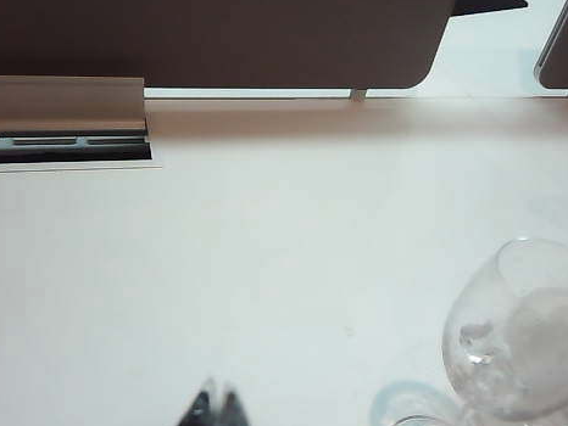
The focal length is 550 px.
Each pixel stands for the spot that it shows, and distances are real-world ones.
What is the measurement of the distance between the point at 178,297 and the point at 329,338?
0.14 m

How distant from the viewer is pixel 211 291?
19.84 inches

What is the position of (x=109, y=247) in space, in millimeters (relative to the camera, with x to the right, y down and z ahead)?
(-167, 33, 525)

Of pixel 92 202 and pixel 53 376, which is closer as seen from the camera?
pixel 53 376

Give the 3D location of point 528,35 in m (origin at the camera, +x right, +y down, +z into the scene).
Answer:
(0.501, -0.365, 1.141)

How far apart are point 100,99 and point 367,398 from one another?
464 millimetres

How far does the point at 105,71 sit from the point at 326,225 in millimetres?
342

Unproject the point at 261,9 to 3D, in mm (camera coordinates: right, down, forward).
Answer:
(-28, -255, 682)

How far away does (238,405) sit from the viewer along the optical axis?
0.42 metres

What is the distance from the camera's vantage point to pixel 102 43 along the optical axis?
66.0 cm

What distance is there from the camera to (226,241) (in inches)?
21.86

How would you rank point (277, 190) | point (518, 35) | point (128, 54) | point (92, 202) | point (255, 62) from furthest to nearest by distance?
point (518, 35) > point (255, 62) > point (128, 54) > point (277, 190) > point (92, 202)

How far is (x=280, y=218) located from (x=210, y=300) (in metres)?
0.14

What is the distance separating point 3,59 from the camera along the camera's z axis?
64.1 cm

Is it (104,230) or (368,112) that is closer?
(104,230)

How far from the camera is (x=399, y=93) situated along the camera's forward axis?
2.832 ft

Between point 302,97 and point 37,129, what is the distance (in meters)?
0.36

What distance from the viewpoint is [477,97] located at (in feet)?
2.92

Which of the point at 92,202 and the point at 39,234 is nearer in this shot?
the point at 39,234

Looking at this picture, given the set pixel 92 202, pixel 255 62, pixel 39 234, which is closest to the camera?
pixel 39 234

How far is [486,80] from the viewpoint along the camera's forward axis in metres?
0.94

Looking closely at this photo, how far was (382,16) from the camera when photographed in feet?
2.41

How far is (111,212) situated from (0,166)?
5.52 inches
